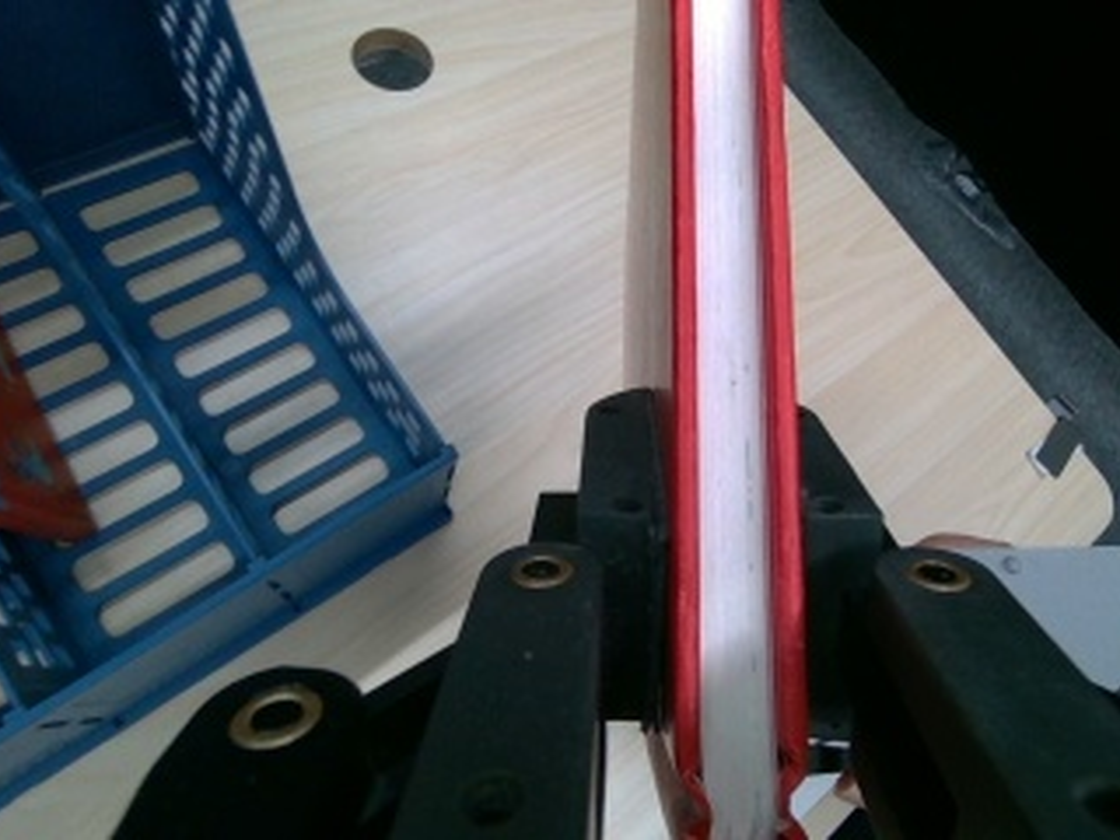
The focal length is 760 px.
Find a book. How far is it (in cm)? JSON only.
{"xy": [708, 306], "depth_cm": 8.7}
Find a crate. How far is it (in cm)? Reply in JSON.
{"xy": [253, 446], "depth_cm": 37.6}
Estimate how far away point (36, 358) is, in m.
0.36
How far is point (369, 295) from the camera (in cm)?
42.0
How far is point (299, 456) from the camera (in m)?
0.38
